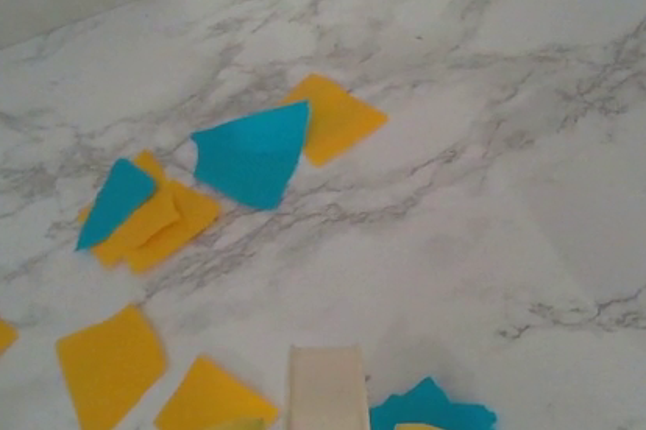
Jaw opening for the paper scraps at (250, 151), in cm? 6.6 cm
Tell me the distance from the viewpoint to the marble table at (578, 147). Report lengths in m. 0.324 m
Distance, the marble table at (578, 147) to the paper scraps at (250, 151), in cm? 18.7 cm
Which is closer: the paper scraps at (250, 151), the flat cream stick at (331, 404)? the flat cream stick
